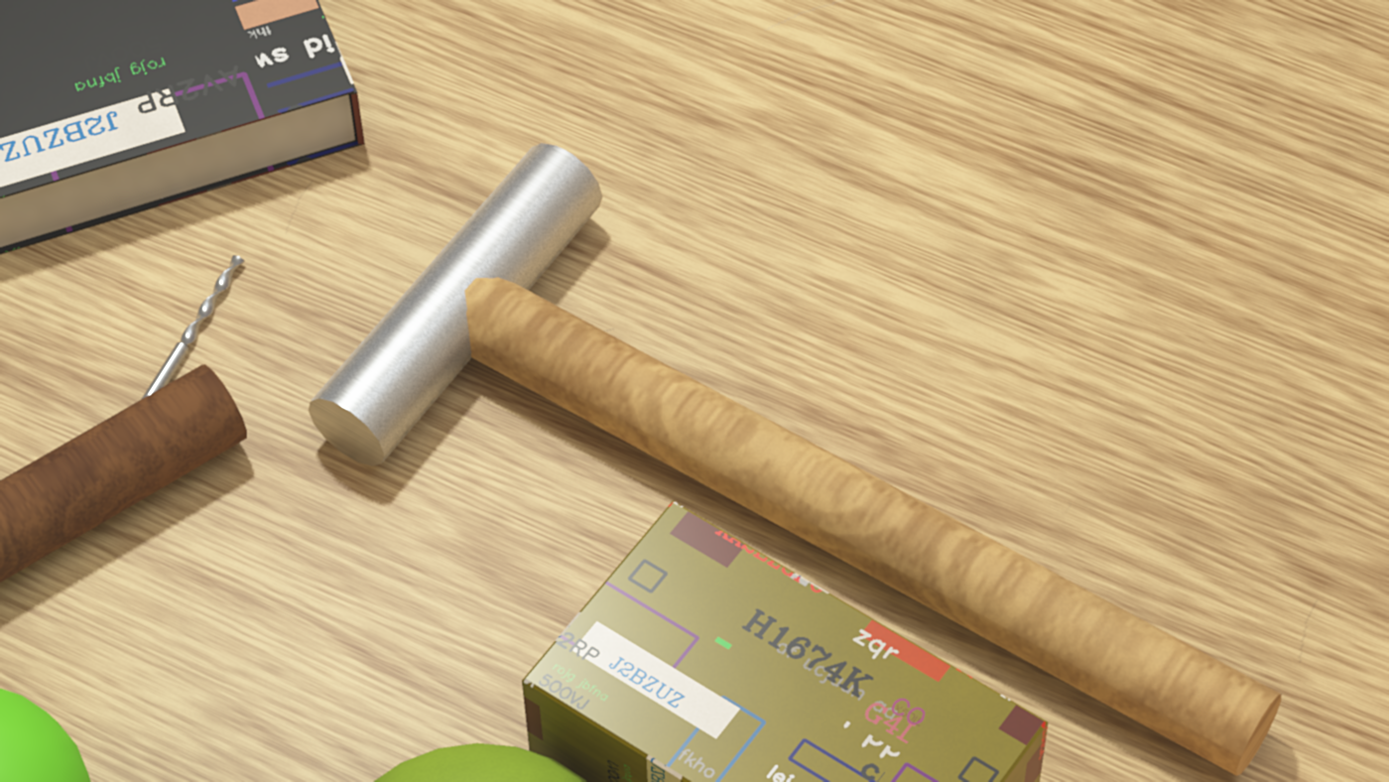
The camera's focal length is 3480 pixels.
> Quick one: depth of the surface at (789, 488)?
968mm
> Let me know the depth of the hammer at (755, 463).
972mm
> what depth is the surface at (377, 77) at
1084mm
> Please report the distance between the lens and the surface at (145, 21).
1064mm
> Q: distance between the hammer at (755, 463) and the surface at (377, 77)?
199mm
> Is the surface at (1050, 171) at less than 2000mm from the camera? Yes or no?
Yes
